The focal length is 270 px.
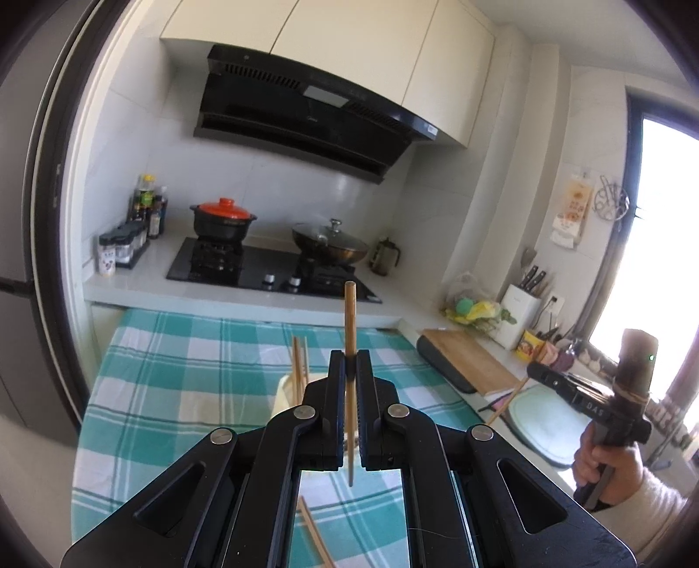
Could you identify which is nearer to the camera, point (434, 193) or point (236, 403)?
point (236, 403)

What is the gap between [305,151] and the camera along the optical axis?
3.334ft

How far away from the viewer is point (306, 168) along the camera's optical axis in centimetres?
114.7

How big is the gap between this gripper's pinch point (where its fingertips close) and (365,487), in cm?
38.2

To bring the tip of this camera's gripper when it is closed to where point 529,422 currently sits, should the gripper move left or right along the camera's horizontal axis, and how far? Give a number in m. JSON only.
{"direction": "right", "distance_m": 0.467}

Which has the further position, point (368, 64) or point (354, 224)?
point (354, 224)

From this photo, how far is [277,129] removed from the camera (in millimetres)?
895

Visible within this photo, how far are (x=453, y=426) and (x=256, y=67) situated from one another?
1.15m

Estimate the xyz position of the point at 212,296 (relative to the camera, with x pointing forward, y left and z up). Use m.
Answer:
(0.663, 0.362, -0.020)

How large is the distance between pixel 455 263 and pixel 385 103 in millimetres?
695

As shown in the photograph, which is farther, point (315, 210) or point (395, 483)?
point (315, 210)

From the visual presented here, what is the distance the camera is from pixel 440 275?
109.7 centimetres

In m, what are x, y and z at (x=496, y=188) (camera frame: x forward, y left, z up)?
(0.997, -0.652, 0.440)

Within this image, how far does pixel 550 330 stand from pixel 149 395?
51.71 inches

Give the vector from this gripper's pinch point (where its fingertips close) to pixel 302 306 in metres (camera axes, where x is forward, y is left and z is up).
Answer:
(0.666, 0.131, -0.015)

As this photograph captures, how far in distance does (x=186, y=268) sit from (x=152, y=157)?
0.59 metres

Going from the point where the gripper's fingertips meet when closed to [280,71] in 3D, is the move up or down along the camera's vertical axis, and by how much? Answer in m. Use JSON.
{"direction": "up", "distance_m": 0.714}

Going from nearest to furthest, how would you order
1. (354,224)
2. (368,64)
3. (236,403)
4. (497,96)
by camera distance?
(236,403) < (368,64) < (497,96) < (354,224)

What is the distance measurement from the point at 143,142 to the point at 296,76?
623mm

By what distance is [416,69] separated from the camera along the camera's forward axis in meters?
0.74

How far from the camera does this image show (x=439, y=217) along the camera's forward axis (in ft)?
3.71

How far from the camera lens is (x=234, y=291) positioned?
2.403ft

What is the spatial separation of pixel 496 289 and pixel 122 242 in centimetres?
137.8

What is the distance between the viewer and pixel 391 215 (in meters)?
1.43

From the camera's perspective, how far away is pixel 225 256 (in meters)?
0.85

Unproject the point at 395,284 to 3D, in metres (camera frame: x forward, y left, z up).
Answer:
(1.311, -0.237, 0.023)

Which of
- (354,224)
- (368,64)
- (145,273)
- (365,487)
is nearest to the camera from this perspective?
(365,487)
